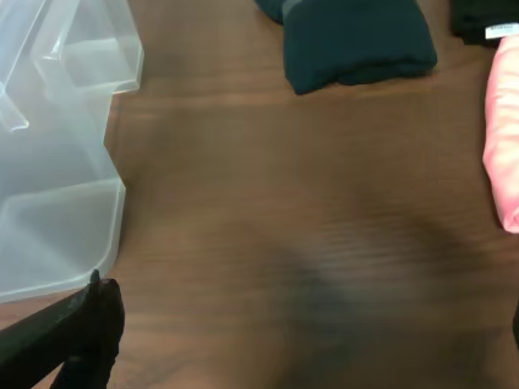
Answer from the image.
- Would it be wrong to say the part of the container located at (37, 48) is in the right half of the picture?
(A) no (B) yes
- B
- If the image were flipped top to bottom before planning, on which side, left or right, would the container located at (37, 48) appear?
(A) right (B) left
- B
